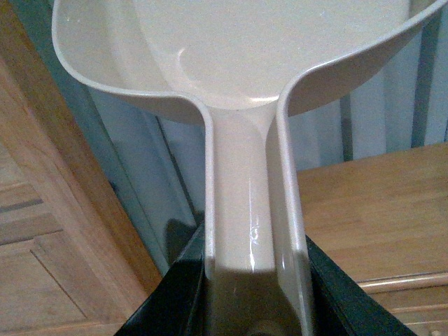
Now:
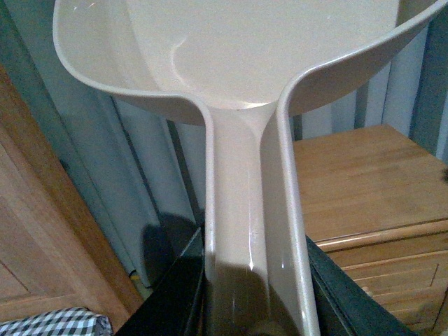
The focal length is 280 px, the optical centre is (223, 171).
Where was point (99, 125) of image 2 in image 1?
[147, 151]
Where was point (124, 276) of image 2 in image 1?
hidden
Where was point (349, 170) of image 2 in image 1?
[410, 196]
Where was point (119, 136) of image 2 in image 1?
[166, 160]
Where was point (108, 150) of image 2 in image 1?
[156, 174]
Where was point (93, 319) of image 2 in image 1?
out of view
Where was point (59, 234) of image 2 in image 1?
[115, 267]
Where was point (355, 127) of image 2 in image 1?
[413, 146]
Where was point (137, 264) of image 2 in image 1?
hidden
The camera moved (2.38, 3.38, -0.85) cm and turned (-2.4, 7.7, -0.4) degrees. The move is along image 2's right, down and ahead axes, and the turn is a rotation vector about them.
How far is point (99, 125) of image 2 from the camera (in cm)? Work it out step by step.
In image 1: (147, 151)
Lens distortion: small
Without the rotation = (147, 151) rotated by (2.4, -7.7, 0.4) degrees = (105, 137)
Shift in y = 137 - 125 = 12 px
Pixels from centre = 137 - 171 = -34 px
Depth = (focal length * move down - pixels from centre * move ahead) / shift = (280 * 3.38 - (-34) * (-0.85)) / 12 = (946.4 - 28.9) / 12 = 917.5 / 12 = 76.5 cm
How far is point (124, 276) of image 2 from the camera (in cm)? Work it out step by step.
In image 1: hidden, so can't triangulate
Depth ~ 53.9 cm
